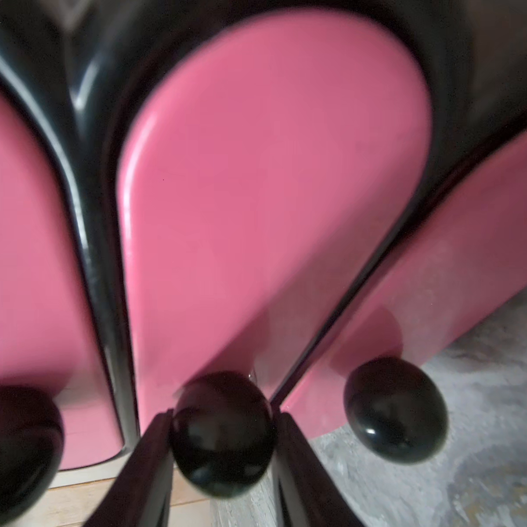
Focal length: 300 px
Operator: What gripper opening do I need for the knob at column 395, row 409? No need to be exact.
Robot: I'd estimate 30 millimetres.
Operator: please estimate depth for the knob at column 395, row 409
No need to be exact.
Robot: 91 millimetres.
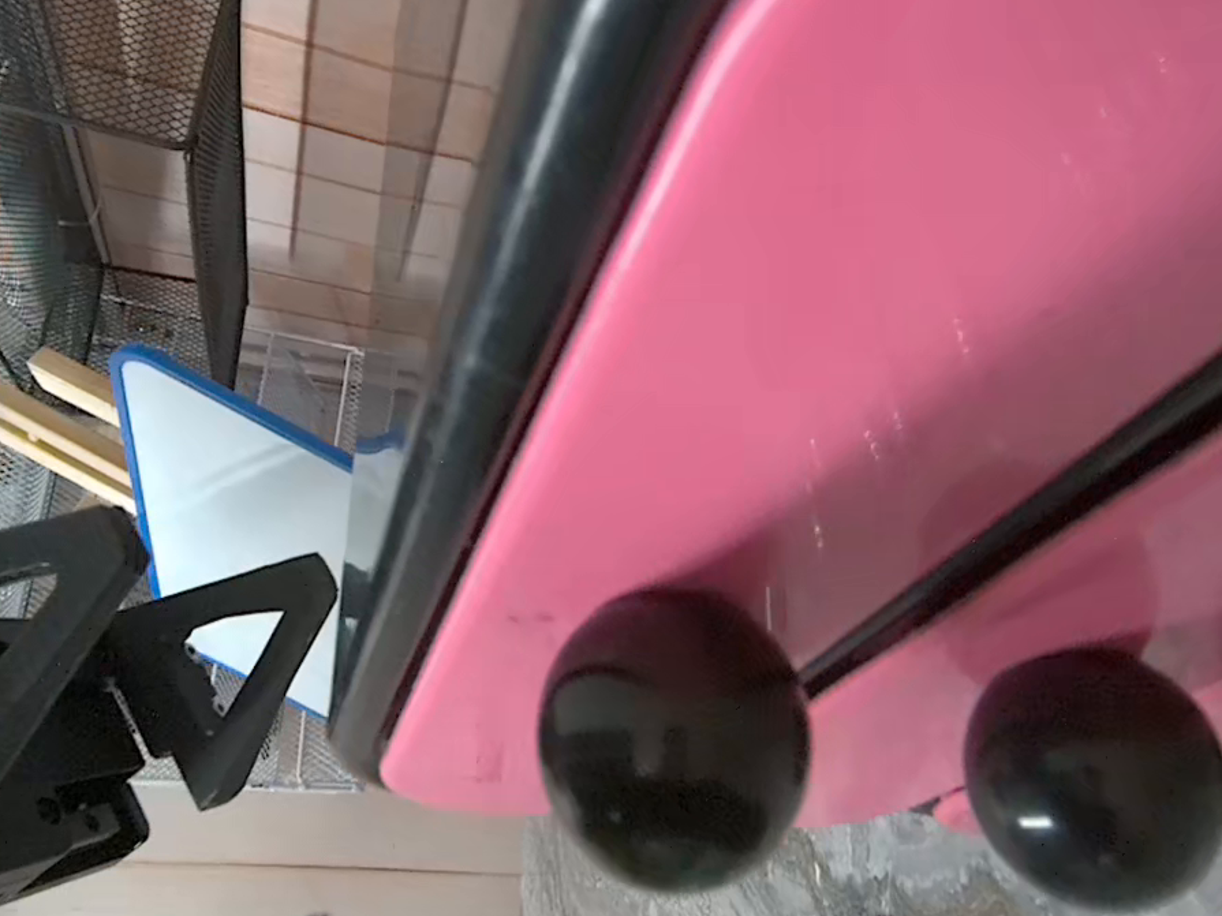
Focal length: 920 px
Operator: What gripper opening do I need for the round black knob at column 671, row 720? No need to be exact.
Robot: I'd estimate 27 millimetres.
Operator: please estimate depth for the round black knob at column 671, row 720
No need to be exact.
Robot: 90 millimetres.
